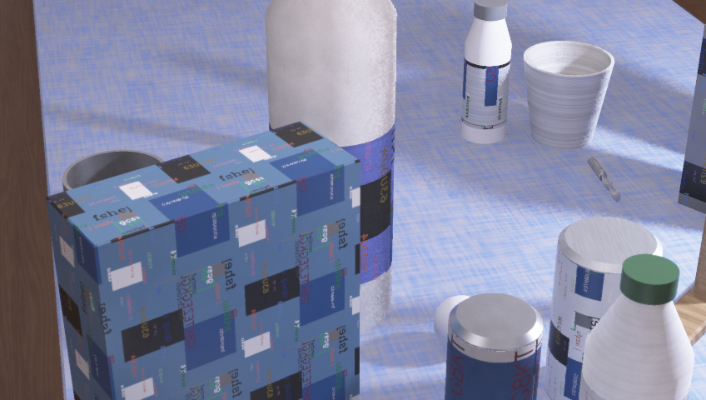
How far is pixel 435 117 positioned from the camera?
1215mm

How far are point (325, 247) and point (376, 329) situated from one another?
8.47 inches

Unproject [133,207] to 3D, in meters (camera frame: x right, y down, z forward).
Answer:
(-0.115, 0.004, 0.646)

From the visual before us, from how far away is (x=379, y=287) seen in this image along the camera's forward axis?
89.7 cm

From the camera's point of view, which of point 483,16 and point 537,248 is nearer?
point 537,248

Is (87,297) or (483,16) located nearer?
(87,297)

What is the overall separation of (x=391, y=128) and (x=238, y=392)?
0.750 ft

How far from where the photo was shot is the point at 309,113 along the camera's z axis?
813 mm

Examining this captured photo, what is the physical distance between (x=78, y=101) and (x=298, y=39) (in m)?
0.518

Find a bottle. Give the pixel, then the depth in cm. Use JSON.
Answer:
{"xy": [639, 339], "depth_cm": 65.5}

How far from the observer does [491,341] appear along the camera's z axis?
67.1cm

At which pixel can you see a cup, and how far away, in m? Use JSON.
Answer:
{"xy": [565, 97], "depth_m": 1.119}

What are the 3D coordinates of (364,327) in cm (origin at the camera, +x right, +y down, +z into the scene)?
(0.8, 9.4, 90.4)

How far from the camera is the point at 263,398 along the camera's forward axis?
2.388ft

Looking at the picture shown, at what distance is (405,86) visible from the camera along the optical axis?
4.198 ft

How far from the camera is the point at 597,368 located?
0.670m

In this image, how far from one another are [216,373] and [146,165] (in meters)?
0.300

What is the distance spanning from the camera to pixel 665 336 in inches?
25.82

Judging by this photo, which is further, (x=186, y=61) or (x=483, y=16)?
(x=186, y=61)
